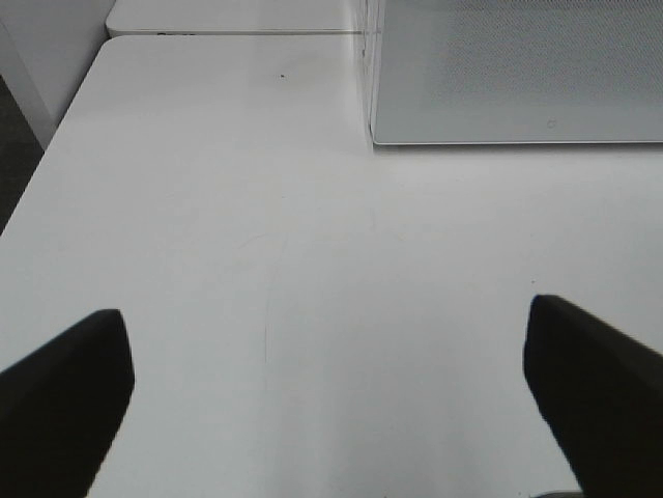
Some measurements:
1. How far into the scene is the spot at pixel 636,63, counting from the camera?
It's roughly 46cm from the lens.
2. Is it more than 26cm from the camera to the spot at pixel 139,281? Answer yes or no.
Yes.
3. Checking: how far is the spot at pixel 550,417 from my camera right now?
Depth: 11cm.
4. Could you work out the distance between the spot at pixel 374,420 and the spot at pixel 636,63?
About 39cm apart.
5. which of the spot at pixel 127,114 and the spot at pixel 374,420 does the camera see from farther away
The spot at pixel 127,114, it's more distant.
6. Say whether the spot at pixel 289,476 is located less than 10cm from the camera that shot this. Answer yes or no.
No.
